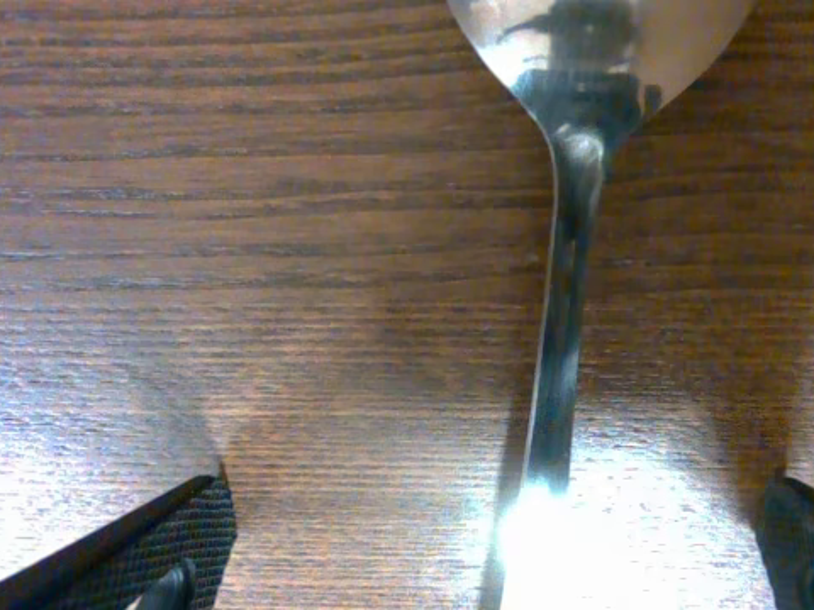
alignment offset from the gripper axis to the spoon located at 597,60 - Right by 1cm / up by 7cm.
